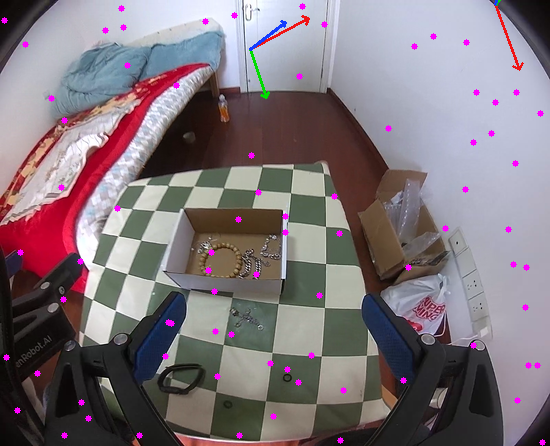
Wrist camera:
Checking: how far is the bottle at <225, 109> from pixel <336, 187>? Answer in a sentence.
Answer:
The distance of the bottle at <225, 109> from pixel <336, 187> is about 107.4 cm.
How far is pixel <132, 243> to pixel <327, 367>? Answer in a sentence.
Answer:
The distance separating pixel <132, 243> and pixel <327, 367> is roughly 44.5 cm.
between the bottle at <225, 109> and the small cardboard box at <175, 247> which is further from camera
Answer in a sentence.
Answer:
Of the bottle at <225, 109> and the small cardboard box at <175, 247>, the one with the larger depth is the bottle.
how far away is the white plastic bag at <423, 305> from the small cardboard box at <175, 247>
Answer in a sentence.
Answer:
The actual distance between the small cardboard box at <175, 247> and the white plastic bag at <423, 305> is close to 73.1 cm.
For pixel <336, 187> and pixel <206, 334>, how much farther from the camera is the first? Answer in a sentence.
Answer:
The distance from the camera to pixel <336, 187> minus the distance to pixel <206, 334> comes out to 81.2 cm.
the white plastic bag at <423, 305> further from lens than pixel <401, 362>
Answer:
yes
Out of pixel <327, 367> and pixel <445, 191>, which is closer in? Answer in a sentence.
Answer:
Between pixel <445, 191> and pixel <327, 367>, the nearer to the camera turns out to be pixel <327, 367>.
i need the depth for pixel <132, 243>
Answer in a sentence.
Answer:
From the lens, pixel <132, 243> is about 38.6 cm away.
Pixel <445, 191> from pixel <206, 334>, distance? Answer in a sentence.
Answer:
Between pixel <445, 191> and pixel <206, 334>, the distance is 94.4 cm.
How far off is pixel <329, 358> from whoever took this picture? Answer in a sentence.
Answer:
Pixel <329, 358> is at a depth of 27.7 cm.
